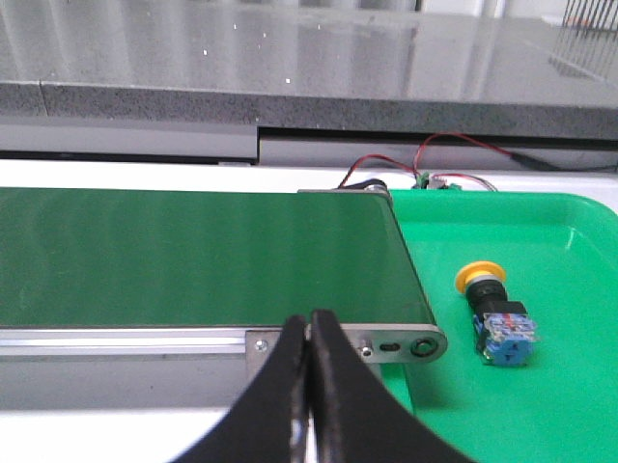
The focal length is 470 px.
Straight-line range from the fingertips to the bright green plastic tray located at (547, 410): 0.249 m.
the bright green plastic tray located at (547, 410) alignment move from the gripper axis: Right: 0.149 m, down: 0.145 m.
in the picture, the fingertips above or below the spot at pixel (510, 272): Below.
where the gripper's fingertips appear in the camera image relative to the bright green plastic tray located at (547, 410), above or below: Above.
